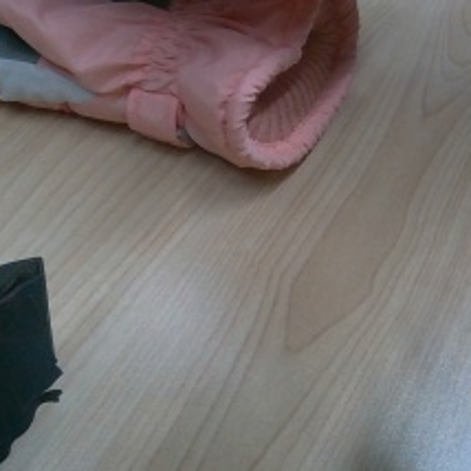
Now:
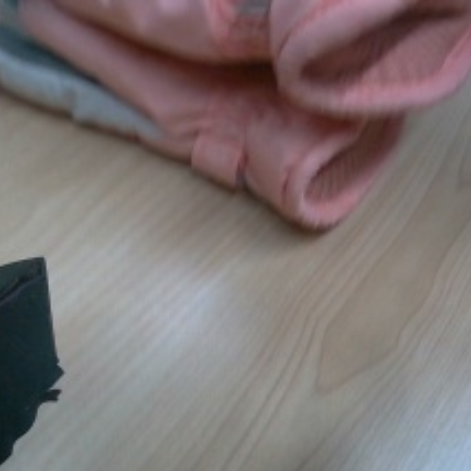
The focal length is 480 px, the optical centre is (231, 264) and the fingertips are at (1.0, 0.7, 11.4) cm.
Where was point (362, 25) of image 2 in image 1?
out of view
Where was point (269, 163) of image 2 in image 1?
[206, 105]
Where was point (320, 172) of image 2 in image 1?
[261, 101]
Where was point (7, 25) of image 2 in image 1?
out of view
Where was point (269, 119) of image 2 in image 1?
[201, 55]
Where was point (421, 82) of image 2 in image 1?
out of view
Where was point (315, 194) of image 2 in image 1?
[263, 131]
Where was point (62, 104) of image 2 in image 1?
out of view
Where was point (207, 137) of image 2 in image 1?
[140, 91]
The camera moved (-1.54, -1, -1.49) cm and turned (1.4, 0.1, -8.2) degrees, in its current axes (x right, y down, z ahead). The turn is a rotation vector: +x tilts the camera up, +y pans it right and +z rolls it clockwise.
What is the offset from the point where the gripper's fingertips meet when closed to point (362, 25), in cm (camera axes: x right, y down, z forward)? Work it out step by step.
Same point in image 1: out of view, so can't triangulate
Estimated depth ≈ 14.0 cm
Right of the camera = (x − centre x) × depth / focal length = (362 − 231) × 14.0 / 480 = 3.8 cm
Down from the camera = (y − centre y) × depth / focal length = (25 − 264) × 14.0 / 480 = -7.0 cm
Offset = (right, down, depth) − fingertips = (3.8, -7.0, 14.0) − (1.0, 0.7, 11.4) = (2.8, -7.7, 2.6) cm
Is that point where the fingertips would close? no
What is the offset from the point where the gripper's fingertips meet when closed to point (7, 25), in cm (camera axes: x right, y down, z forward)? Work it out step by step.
Same point in image 1: out of view, so can't triangulate
Estimated depth ≈ 23.7 cm
Right of the camera ≈ -11.2 cm
Down from the camera ≈ -12.0 cm
Offset = (right, down, depth) − fingertips = (-11.2, -12.0, 23.7) − (1.0, 0.7, 11.4) = (-12.2, -12.7, 12.3) cm
Is that point where the fingertips would close? no
